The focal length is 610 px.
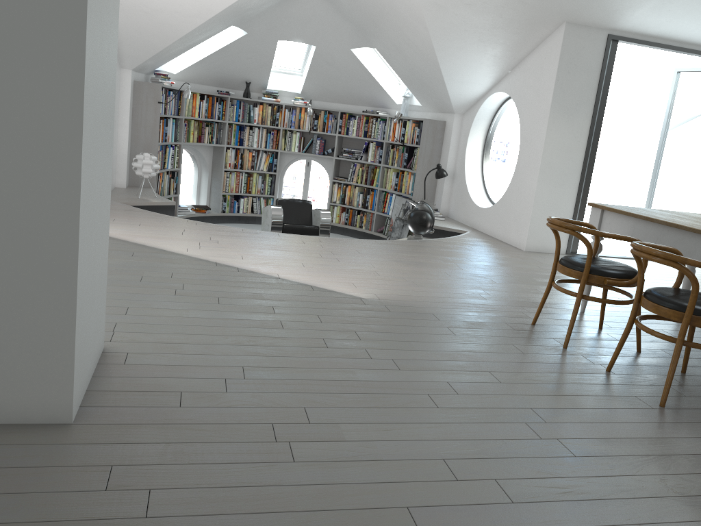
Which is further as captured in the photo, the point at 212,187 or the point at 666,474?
the point at 212,187

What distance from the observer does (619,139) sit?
20.8 m

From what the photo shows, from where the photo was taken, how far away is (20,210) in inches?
75.9

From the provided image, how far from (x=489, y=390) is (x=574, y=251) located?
457cm

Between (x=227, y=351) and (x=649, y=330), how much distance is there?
6.83 feet

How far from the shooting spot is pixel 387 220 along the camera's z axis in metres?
9.70

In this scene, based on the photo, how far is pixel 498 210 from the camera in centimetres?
743

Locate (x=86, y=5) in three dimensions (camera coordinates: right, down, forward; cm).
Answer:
(-80, -73, 185)

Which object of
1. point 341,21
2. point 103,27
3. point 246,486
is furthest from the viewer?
point 341,21

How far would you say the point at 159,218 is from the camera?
6056mm

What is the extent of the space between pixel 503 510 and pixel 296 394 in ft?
3.20

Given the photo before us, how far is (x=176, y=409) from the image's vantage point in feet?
7.55

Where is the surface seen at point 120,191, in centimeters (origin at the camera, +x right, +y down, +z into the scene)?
(-283, -66, 747)

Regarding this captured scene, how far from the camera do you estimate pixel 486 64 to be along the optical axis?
23.7 ft

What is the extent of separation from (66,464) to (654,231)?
3.44m

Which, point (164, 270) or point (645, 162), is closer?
point (164, 270)

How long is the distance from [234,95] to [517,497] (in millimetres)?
8975

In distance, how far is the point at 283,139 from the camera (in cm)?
1018

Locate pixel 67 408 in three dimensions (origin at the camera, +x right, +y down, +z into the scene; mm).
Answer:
(-979, 566, 2098)

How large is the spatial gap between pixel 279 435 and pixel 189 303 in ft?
5.11

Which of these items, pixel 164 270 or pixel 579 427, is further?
pixel 164 270

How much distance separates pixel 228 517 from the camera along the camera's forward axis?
5.66 ft

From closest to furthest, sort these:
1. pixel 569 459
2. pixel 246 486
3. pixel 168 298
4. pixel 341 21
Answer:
pixel 246 486, pixel 569 459, pixel 168 298, pixel 341 21
